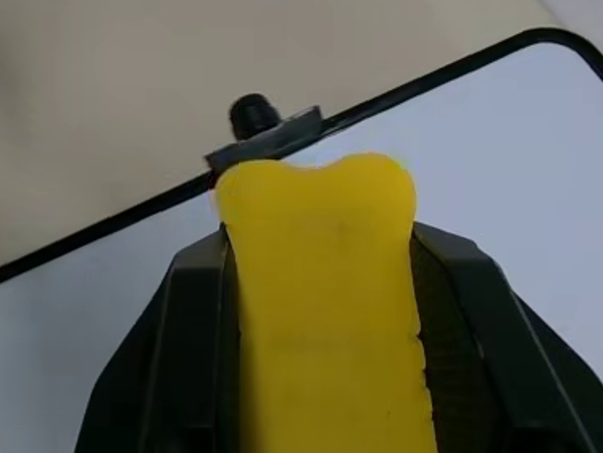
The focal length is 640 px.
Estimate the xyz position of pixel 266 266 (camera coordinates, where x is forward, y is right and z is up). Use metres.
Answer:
(0.093, -0.005, -0.006)

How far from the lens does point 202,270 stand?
3.31 inches

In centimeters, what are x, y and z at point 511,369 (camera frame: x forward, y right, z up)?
(6.9, 2.2, -1.5)

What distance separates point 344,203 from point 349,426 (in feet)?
0.106

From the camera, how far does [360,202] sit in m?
0.098

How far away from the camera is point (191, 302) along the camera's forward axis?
77 mm

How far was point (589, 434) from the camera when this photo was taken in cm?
6.5

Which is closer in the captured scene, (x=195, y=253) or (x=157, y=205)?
(x=195, y=253)

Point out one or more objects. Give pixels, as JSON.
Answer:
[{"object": "side knob", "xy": [255, 110]}]

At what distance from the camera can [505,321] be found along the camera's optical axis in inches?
2.96

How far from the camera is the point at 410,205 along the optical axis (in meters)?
0.102

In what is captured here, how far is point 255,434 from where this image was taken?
0.083 metres

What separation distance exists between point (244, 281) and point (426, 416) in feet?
0.099

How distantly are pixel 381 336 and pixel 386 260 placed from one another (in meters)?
0.012

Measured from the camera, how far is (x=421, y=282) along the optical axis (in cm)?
9.1

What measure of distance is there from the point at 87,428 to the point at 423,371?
4.4 centimetres

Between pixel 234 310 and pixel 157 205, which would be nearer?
pixel 234 310
